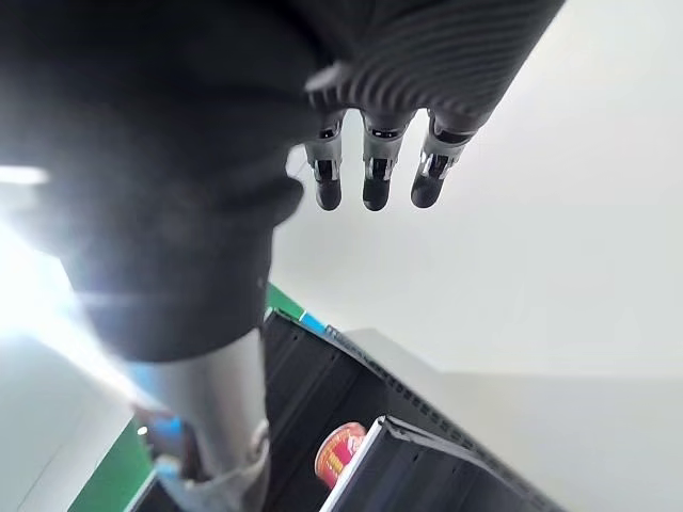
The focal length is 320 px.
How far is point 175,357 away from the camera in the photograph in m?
0.08

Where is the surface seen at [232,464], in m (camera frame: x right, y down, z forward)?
(-0.034, 0.066, 0.108)

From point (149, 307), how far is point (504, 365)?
1.685ft

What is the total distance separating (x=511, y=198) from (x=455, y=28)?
0.51m

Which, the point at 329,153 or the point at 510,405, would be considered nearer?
the point at 329,153

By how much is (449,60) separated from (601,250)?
18.84 inches

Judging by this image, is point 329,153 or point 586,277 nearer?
point 329,153

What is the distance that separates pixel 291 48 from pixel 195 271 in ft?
0.15

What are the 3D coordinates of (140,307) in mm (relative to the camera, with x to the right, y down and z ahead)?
(-41, 8, 68)

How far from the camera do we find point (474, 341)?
50.5cm

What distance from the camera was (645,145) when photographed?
15.94 inches

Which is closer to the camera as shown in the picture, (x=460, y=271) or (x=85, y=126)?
(x=85, y=126)

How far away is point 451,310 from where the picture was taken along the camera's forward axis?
536 mm

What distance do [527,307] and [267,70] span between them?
0.51 metres

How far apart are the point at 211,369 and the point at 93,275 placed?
0.04m

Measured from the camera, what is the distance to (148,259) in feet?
0.20

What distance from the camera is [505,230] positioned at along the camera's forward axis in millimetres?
499

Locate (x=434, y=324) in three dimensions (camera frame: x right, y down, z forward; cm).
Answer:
(17.5, 9.7, 55.3)

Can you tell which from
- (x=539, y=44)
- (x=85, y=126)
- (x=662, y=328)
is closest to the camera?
(x=85, y=126)

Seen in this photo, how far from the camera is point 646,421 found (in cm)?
36.2

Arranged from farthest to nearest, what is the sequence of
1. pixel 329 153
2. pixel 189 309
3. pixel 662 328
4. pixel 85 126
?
pixel 662 328 → pixel 329 153 → pixel 189 309 → pixel 85 126

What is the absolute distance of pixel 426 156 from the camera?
0.502 feet

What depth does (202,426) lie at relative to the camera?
3.66 inches
